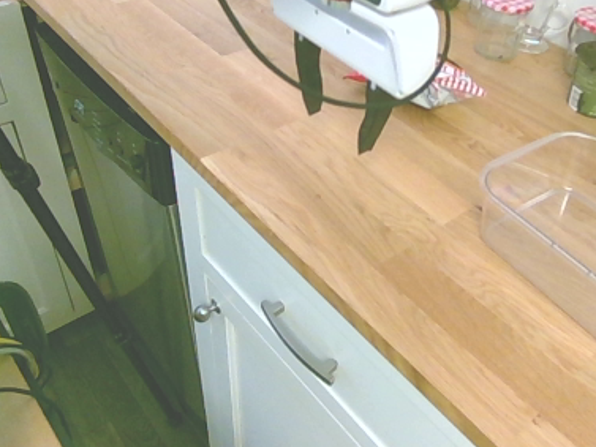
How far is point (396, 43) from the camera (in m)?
0.502
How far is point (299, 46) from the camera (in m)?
0.631
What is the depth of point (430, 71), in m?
0.537
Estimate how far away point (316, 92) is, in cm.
66.0
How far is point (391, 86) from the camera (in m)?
0.536
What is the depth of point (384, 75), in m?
0.536
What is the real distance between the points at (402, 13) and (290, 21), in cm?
16.0
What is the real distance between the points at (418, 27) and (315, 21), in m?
0.123
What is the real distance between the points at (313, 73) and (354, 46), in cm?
10.1
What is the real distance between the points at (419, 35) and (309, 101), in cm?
19.1
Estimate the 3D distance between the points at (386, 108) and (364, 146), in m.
0.047
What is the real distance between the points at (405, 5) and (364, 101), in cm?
12.2
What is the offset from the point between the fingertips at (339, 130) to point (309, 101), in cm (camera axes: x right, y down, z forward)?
-3.2, -3.1, 0.4
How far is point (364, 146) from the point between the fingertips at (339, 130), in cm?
5.2
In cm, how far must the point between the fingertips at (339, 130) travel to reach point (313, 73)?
6.5
